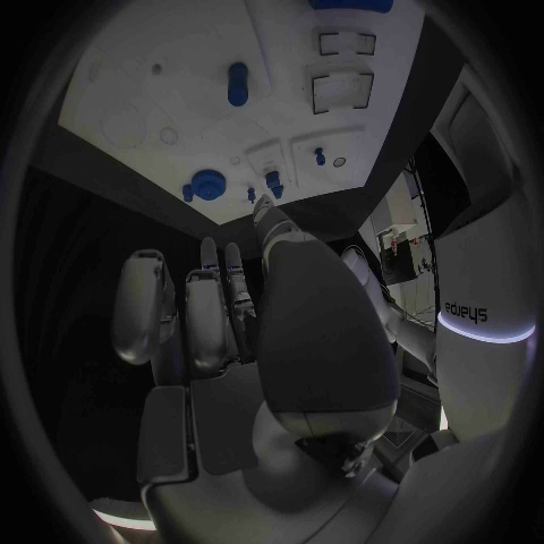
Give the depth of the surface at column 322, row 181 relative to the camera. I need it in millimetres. 269 mm
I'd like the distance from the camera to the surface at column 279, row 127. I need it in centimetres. 16.2 cm
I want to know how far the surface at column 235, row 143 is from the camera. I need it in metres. 0.176 m
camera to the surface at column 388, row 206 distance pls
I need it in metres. 1.107 m
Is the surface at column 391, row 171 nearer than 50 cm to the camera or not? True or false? True
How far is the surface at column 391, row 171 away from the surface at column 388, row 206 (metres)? 1.262 m
